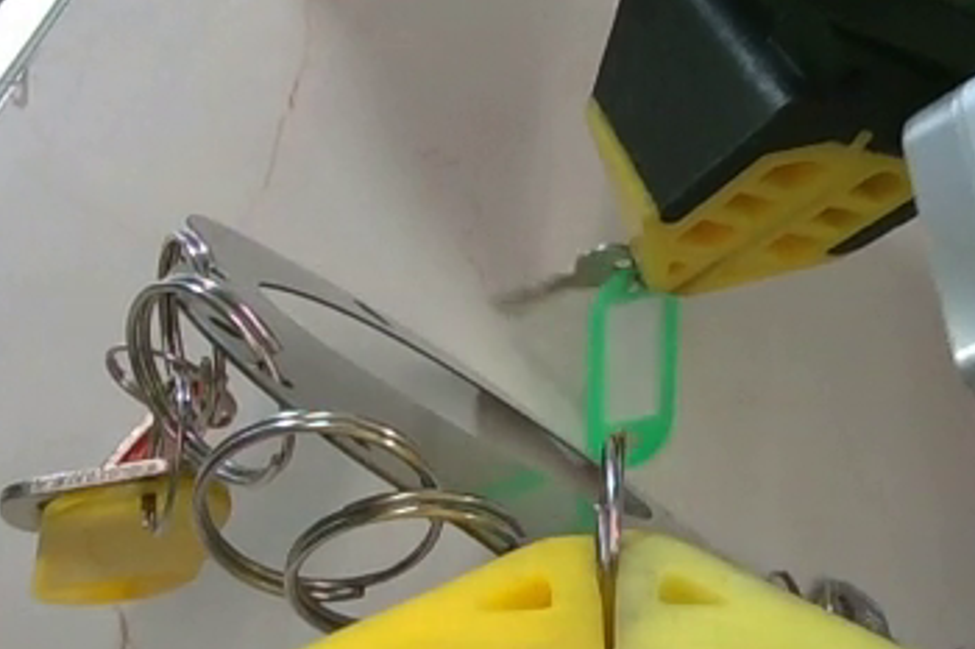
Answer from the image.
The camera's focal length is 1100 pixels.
Dragging the mouse pointer from the green tag near (633, 366) to the yellow-tagged key near (98, 544) in this image, which way would it move, left or right? Answer: left
If the green tag near (633, 366) were pushed toward the left edge of the photo, would it get horizontally farther from the yellow-tagged key near (98, 544)? Answer: no
Rebuilding this photo as paper cutout layers, should the yellow-tagged key near (98, 544) be placed in front of the green tag near (633, 366)? Answer: yes
